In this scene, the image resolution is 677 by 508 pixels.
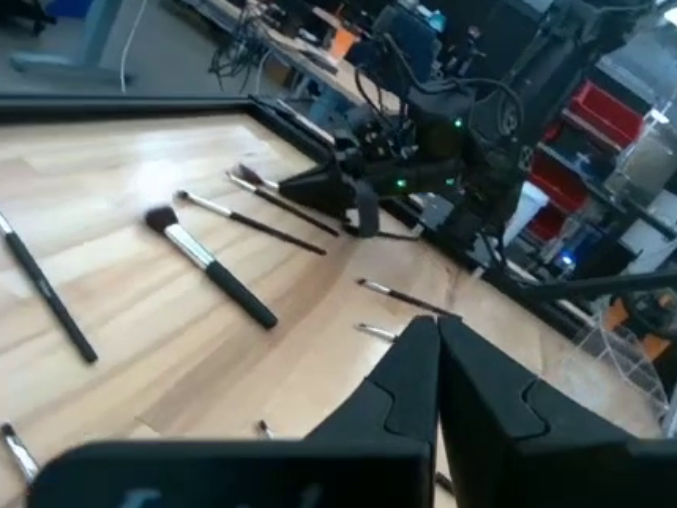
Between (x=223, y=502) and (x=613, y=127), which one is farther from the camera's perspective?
(x=613, y=127)

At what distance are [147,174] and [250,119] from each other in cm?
31.5

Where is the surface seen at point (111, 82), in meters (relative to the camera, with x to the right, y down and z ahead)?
(-1.122, -0.854, 2.655)

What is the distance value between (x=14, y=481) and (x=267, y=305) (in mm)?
206

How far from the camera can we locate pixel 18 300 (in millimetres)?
289

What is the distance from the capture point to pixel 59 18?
9.600ft

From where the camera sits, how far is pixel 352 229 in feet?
2.03

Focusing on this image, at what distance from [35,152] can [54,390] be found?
22.7cm

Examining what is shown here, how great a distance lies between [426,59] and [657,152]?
5.843 feet

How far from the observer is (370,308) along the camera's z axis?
483mm

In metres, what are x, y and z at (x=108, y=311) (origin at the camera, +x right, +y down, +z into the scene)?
(-0.134, 0.034, 0.315)

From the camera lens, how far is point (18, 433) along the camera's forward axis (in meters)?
0.23

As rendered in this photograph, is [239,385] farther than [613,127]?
No

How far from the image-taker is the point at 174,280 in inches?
14.54

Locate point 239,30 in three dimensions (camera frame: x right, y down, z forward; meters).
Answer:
(-0.364, -0.831, 1.938)

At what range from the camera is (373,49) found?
2.37 meters

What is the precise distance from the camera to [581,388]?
1.954 feet

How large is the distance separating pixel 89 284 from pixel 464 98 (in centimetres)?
40.9

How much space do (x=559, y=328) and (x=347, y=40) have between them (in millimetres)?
1871

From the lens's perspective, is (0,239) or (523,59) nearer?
(0,239)

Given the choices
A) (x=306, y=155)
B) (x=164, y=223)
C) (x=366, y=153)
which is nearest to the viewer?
(x=164, y=223)

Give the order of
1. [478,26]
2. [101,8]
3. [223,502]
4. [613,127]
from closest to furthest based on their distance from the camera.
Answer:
[223,502], [101,8], [613,127], [478,26]

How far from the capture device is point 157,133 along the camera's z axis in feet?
1.80
